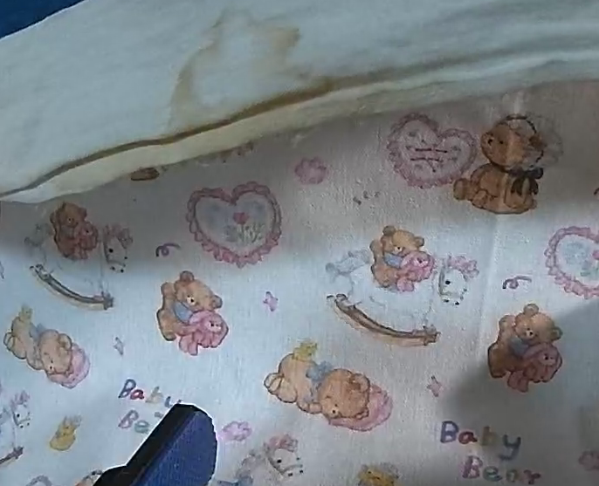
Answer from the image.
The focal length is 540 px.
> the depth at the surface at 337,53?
roughly 0.094 m
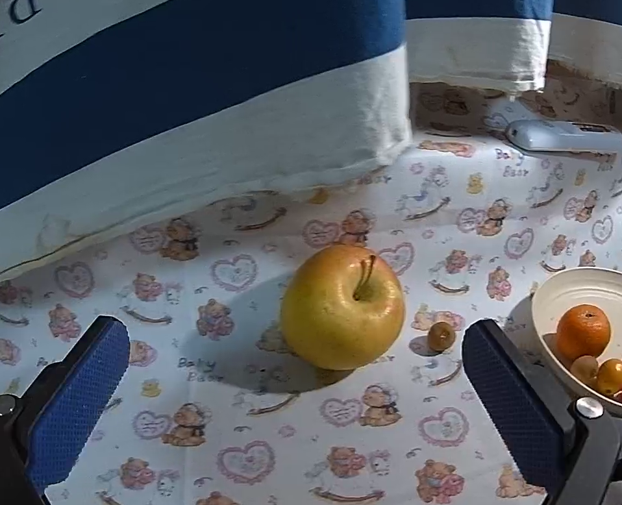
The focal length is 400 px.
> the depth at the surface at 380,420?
roughly 0.254 m
